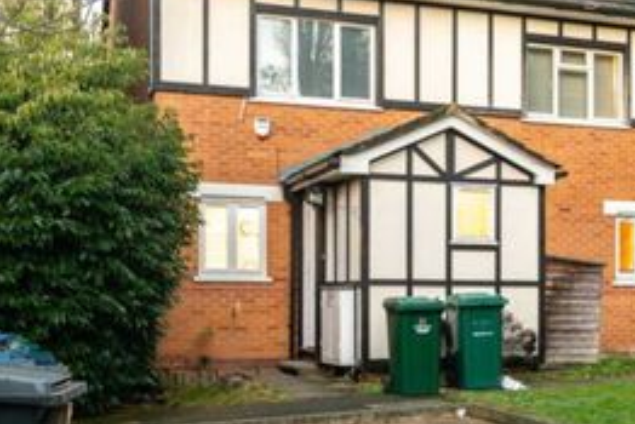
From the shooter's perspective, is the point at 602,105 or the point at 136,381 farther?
the point at 602,105

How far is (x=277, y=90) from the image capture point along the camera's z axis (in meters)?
16.4

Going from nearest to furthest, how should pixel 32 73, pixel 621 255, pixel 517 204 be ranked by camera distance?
pixel 32 73 < pixel 517 204 < pixel 621 255

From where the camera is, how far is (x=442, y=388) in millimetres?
12757

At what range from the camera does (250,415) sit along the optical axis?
34.8ft

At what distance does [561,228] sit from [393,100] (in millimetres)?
3612

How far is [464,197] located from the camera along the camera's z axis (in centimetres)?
1462

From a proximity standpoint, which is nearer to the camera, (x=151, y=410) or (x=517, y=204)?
(x=151, y=410)

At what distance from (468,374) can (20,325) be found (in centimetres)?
536

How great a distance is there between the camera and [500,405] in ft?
35.2

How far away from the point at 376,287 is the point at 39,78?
17.6 ft

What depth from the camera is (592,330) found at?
1574 centimetres

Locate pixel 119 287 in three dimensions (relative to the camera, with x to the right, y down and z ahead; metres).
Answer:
(-2.00, 0.79, 10.92)

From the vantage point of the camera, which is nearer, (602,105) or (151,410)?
(151,410)

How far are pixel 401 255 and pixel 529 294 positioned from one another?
211cm

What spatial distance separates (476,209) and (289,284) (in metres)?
3.29

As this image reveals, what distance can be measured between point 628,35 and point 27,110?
11.7 metres

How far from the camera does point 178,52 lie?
15847 millimetres

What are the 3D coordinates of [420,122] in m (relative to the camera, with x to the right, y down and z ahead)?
(1.44, -1.24, 14.30)

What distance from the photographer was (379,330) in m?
13.9

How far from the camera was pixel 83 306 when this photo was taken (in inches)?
417

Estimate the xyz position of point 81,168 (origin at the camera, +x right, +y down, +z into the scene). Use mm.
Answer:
(-2274, -404, 10559)

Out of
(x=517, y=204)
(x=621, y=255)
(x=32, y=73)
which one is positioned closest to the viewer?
(x=32, y=73)
